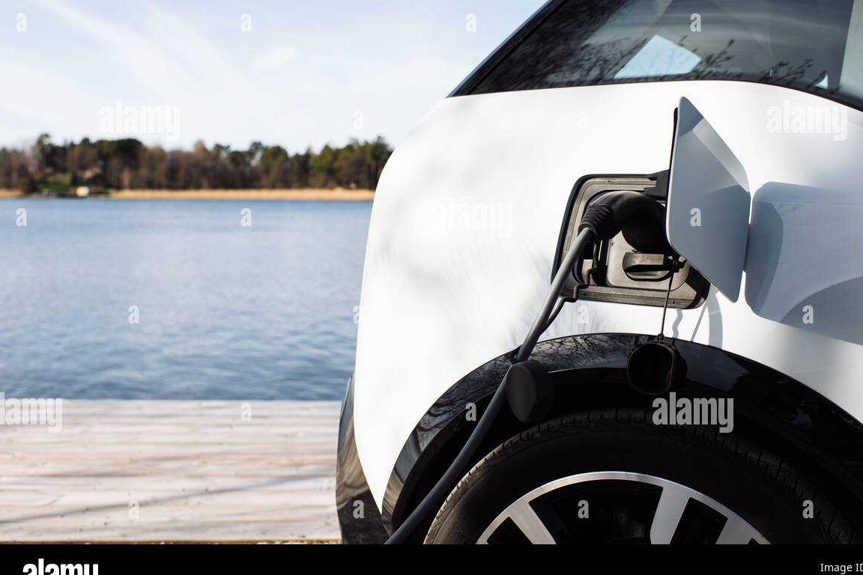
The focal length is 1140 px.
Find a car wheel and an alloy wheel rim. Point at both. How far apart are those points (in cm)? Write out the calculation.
Car wheel: pixel (636, 488), depth ≈ 160.3 cm
Alloy wheel rim: pixel (648, 487), depth ≈ 159.1 cm
Offset across the image ≈ 1.7 cm
Depth offset = 160.3 - 159.1 = 1.2 cm
Distance = √(offset across the image² + depth offset²) = √(1.7² + 1.2²) = 2.1 cm
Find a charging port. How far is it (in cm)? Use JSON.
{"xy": [626, 258], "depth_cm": 163.6}
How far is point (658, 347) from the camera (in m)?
1.561
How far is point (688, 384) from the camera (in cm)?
155.9
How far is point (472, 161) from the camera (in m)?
1.768
